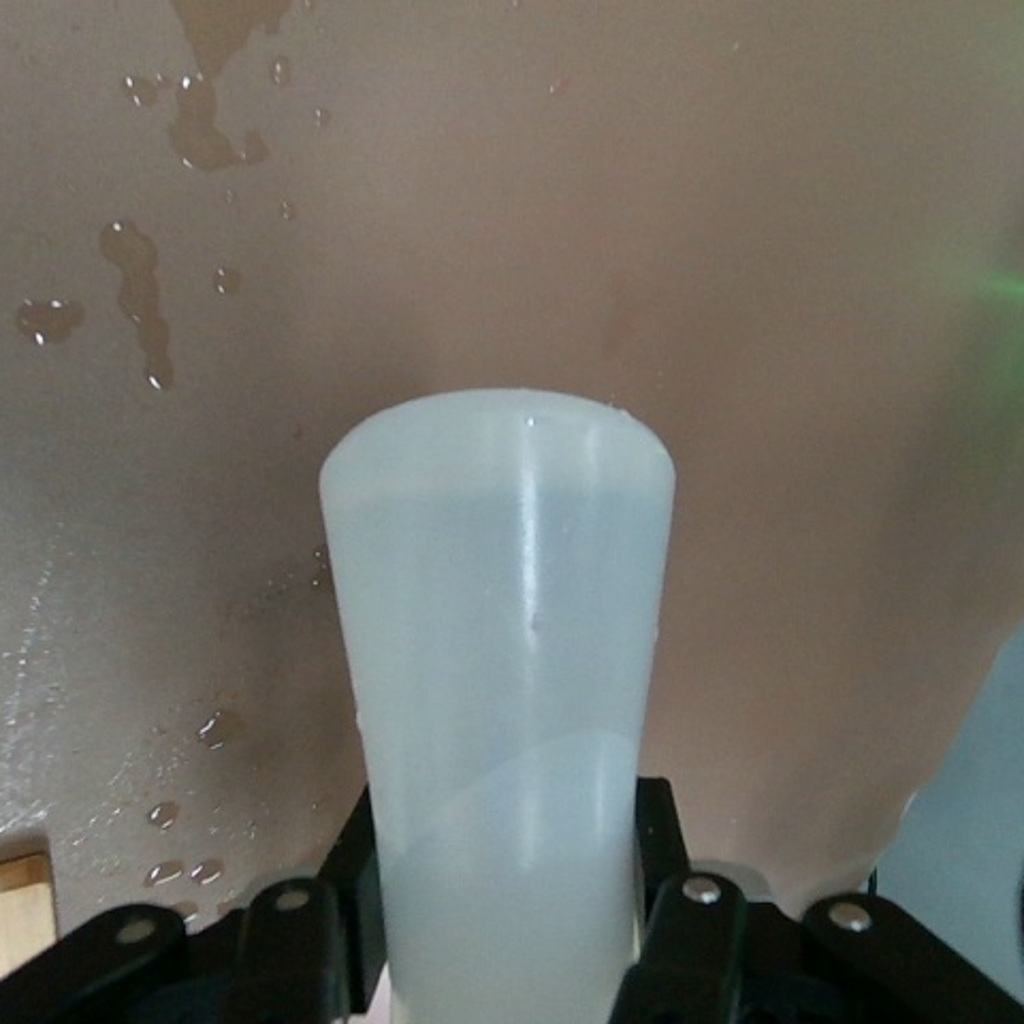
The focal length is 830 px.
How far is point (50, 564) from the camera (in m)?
0.295
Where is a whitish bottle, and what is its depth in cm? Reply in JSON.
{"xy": [506, 683], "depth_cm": 12.4}
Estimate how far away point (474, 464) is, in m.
0.125
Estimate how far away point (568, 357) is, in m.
0.373
